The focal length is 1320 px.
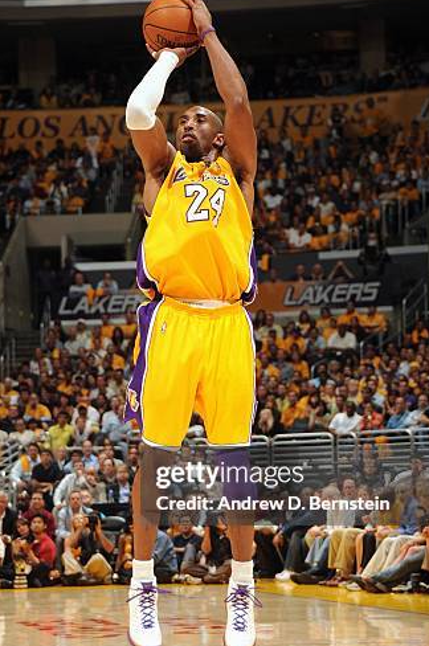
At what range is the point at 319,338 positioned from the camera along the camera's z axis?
20.4 metres

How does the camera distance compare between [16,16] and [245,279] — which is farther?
[16,16]

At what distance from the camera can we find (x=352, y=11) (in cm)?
3155

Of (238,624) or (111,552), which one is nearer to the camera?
(238,624)

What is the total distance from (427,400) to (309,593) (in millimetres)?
3503

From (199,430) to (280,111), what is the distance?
1525cm

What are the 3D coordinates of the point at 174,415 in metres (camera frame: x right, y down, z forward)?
(-0.18, 0.40, 5.79)

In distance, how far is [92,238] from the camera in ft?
89.3

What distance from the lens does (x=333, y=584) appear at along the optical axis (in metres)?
13.9

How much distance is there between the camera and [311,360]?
64.7 ft

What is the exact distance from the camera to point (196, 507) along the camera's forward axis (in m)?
14.9

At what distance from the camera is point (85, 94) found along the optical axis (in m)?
31.6

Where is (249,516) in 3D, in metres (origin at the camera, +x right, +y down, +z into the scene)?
(0.16, 0.89, 6.01)

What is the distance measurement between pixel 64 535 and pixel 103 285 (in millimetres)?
8943

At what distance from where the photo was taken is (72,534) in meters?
14.8

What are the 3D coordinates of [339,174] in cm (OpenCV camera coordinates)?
(255, -303, 2695)

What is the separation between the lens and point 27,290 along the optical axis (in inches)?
1092

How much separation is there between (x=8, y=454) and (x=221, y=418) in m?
12.5

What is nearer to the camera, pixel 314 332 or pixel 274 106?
pixel 314 332

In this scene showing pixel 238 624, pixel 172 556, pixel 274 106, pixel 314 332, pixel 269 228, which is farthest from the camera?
pixel 274 106

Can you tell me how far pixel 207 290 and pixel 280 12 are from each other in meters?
26.6

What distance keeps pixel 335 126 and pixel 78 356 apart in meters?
10.3

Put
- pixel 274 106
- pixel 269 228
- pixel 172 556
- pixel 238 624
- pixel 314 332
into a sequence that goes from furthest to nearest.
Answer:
pixel 274 106
pixel 269 228
pixel 314 332
pixel 172 556
pixel 238 624
